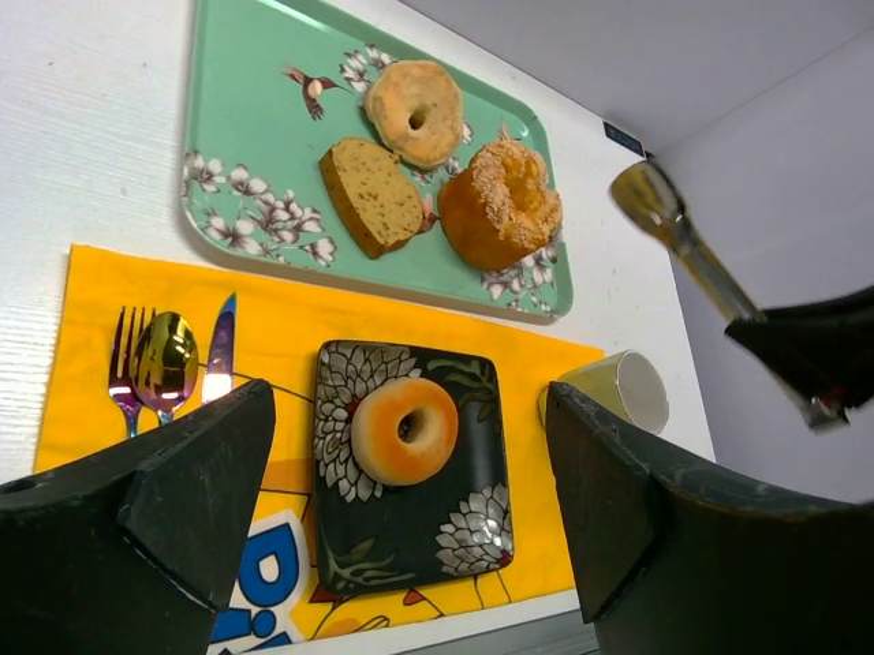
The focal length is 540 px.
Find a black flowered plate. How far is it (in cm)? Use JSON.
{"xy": [441, 528], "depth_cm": 45.5}
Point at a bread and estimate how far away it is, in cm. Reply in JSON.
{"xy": [377, 204], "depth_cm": 49.6}
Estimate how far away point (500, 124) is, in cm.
68.9
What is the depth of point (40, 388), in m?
0.328
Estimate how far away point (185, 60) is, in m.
0.453
